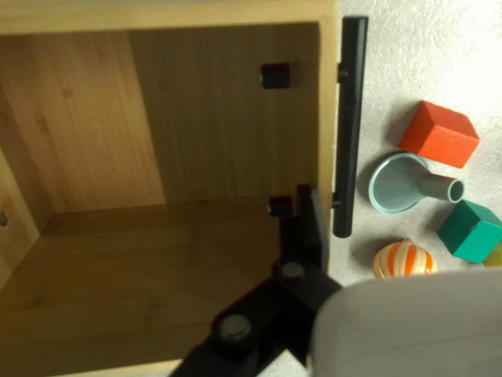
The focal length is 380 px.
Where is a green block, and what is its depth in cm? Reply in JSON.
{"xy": [472, 229], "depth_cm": 30.4}
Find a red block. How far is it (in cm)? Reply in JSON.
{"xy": [440, 138], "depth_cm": 25.9}
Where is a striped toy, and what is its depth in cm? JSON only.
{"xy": [403, 259], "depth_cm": 30.8}
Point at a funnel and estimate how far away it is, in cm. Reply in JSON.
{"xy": [403, 182], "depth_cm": 29.4}
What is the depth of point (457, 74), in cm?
26.9
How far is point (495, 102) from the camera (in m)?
0.283
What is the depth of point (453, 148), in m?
0.264
